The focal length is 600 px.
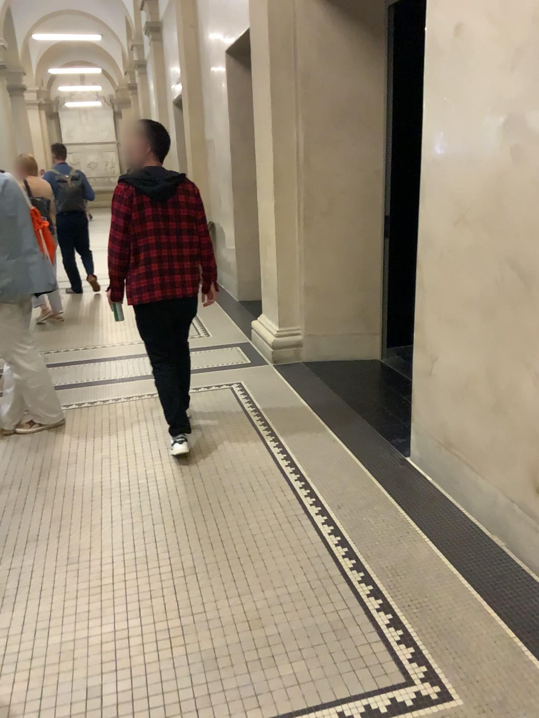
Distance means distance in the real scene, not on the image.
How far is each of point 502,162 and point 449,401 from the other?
1.05m

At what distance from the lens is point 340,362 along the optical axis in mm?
4727

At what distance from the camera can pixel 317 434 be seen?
11.5 feet

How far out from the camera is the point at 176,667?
1888 millimetres

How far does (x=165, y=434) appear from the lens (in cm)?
356

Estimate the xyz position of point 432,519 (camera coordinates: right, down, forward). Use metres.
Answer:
(0.71, 0.71, 2.62)

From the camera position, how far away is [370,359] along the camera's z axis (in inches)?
188

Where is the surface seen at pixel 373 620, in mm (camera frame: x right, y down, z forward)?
(351, 898, 2045)

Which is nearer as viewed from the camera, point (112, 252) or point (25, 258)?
point (112, 252)

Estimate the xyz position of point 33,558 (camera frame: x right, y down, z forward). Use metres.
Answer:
(-0.98, 0.83, 2.47)

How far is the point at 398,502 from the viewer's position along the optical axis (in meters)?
2.77

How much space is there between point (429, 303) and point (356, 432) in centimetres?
105

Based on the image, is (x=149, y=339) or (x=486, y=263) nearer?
(x=486, y=263)

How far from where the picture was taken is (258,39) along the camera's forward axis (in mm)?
4336

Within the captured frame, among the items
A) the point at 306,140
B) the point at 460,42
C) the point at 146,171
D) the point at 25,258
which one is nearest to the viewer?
the point at 460,42

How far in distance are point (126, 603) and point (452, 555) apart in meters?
1.26

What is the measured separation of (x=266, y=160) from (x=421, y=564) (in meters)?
3.19

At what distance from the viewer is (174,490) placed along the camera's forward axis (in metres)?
2.94

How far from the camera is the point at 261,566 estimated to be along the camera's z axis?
2.35 metres

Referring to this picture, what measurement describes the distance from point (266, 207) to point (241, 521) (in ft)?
8.87

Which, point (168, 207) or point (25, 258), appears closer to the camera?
point (168, 207)

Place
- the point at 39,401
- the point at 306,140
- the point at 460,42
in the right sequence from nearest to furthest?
the point at 460,42
the point at 39,401
the point at 306,140

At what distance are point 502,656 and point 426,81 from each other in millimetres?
2199
